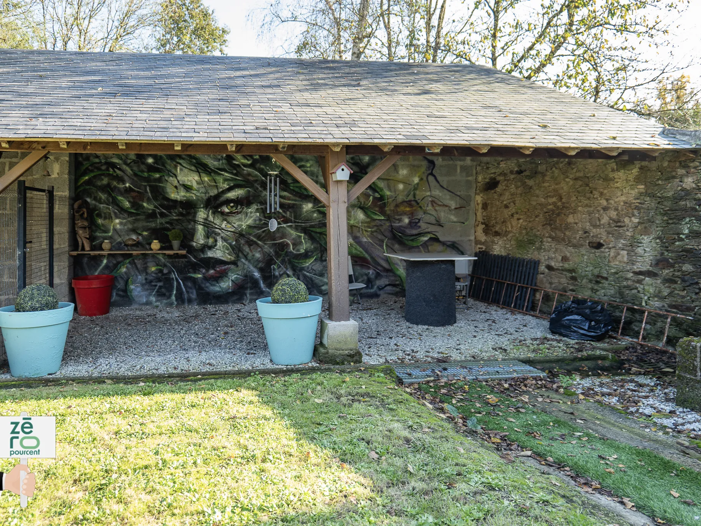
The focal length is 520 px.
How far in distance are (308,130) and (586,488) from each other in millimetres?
3899

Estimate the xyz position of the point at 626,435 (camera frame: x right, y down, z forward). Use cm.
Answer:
(206, 129, 382)

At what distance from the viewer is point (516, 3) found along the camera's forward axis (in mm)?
13494

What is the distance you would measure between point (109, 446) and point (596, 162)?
6616mm

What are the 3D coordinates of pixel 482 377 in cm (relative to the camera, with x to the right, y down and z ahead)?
(132, 114, 512)

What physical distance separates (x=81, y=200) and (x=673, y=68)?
1355cm

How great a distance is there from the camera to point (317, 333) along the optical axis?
669 centimetres

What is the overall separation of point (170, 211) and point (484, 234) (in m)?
5.52

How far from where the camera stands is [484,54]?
14.1 metres

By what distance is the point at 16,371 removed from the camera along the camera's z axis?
490cm

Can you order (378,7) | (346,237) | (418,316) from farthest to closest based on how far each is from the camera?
(378,7), (418,316), (346,237)

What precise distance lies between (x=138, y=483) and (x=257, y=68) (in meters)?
6.74

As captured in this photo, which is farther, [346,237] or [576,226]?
[576,226]

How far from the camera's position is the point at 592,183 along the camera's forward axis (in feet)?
23.2

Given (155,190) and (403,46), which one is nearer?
(155,190)

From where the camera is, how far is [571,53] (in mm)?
13390

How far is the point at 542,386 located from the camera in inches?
196

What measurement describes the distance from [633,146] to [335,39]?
11.7m

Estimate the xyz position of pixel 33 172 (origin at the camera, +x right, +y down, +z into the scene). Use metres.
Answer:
(-4.37, -1.24, 7.20)

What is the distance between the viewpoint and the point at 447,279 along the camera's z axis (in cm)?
722

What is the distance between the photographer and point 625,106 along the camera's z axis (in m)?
13.6

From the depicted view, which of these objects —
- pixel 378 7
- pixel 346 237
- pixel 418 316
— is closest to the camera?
pixel 346 237

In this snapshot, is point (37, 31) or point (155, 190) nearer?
point (155, 190)
